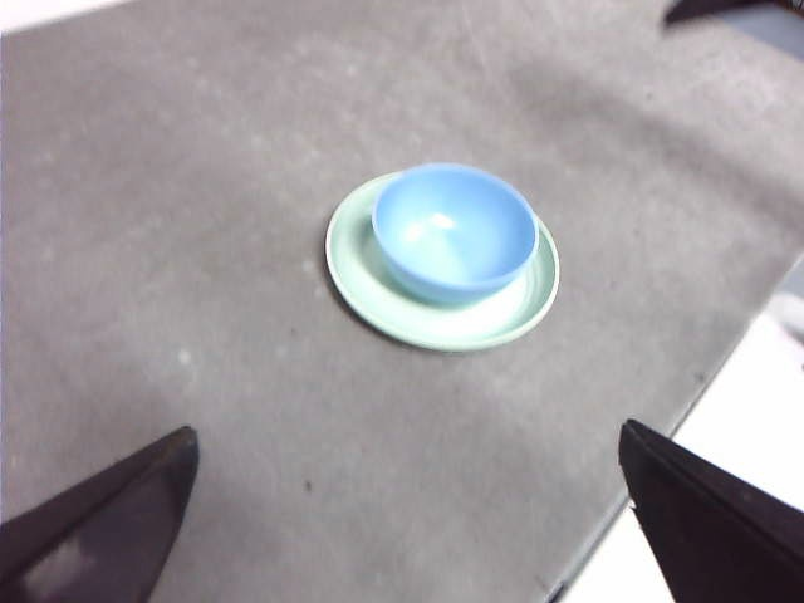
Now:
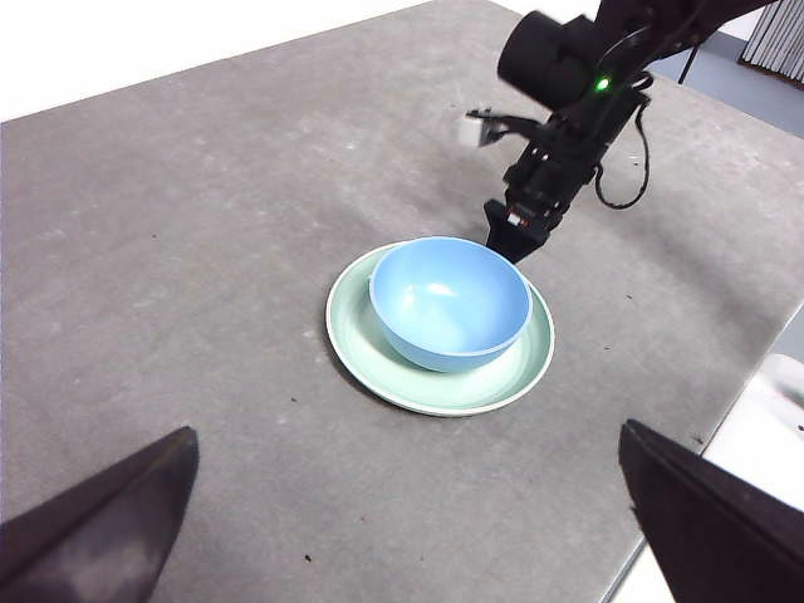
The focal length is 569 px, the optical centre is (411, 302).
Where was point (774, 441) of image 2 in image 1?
[776, 380]
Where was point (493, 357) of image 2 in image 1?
[496, 291]
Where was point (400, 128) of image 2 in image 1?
[403, 52]
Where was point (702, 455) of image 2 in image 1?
[703, 392]
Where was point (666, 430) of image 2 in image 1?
[668, 367]
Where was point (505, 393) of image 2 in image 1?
[508, 329]
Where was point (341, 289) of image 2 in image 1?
[341, 219]
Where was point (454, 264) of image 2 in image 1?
[458, 197]
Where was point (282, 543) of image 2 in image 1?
[282, 471]
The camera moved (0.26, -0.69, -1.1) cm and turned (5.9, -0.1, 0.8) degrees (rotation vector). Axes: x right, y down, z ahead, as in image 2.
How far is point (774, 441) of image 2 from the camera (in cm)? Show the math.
In image 1: (776, 380)
Lens distortion: small
Corrected for the turn = (776, 380) rotated by (-5.9, 0.1, -0.8) degrees = (786, 436)
Parallax in x = 786 - 774 = 12 px
Pixels from centre = 786 - 411 = 375 px
Depth = (focal length * move right - pixels from centre * move ahead) / parallax = (569 * 0.26 - 375 * (-1.1)) / 12 = (147.94 - (-412.5)) / 12 = 560.44 / 12 = 46.7 cm
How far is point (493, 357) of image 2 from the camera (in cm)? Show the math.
In image 1: (496, 291)
Lens distortion: small
Corrected for the turn = (496, 291) rotated by (-5.9, 0.1, -0.8) degrees = (498, 349)
Parallax in y = 349 - 357 = -8 px, too small to triangulate
Depth ~ 45.6 cm
